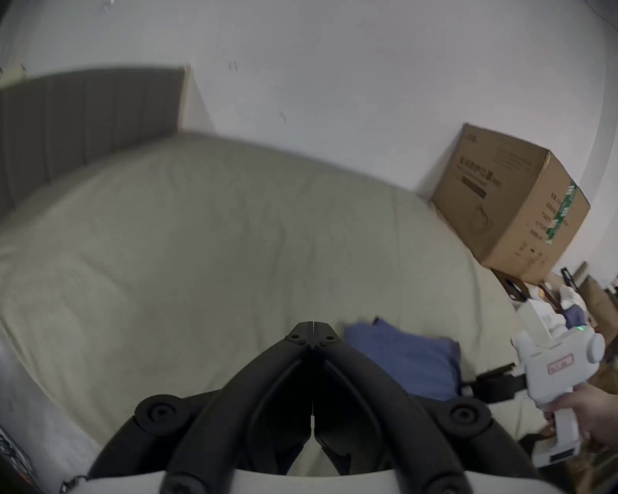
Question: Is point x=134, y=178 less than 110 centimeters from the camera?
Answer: yes

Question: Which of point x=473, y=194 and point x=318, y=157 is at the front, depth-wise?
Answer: point x=473, y=194

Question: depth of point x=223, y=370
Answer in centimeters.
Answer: 22.1 centimeters

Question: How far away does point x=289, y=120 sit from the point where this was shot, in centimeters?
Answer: 98.0 centimeters

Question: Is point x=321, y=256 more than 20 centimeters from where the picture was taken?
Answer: yes

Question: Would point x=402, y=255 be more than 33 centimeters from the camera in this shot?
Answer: yes

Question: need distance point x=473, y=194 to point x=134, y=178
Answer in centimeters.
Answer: 125.1 centimeters

